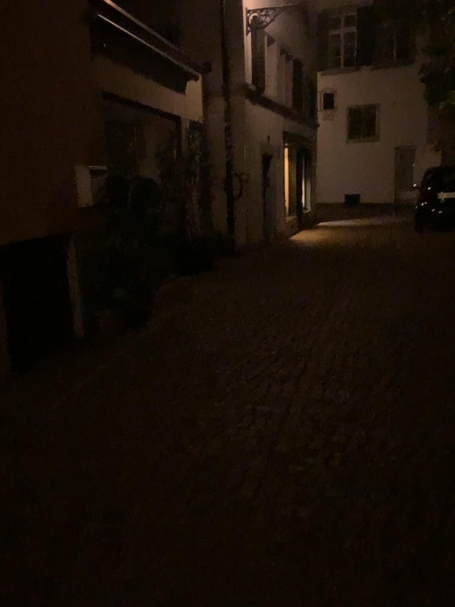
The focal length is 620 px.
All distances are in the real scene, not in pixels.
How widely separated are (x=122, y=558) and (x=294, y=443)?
132cm

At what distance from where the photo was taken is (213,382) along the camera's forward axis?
14.7ft

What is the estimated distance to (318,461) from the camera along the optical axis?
10.5 feet

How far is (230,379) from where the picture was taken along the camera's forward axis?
4.54 meters

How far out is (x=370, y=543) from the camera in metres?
2.47

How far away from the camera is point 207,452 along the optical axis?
3.35 meters

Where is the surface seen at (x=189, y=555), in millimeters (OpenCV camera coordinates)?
(-149, 996, 2429)

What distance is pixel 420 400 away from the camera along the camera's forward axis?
400 centimetres

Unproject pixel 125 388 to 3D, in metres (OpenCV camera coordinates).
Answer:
(-0.72, 0.60, 4.38)

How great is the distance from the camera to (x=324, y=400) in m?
4.10

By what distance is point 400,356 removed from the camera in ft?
16.3

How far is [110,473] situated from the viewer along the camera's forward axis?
311 centimetres

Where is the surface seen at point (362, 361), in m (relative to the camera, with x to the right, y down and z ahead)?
(1.05, 0.46, 4.86)

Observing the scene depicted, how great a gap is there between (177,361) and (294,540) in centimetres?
260
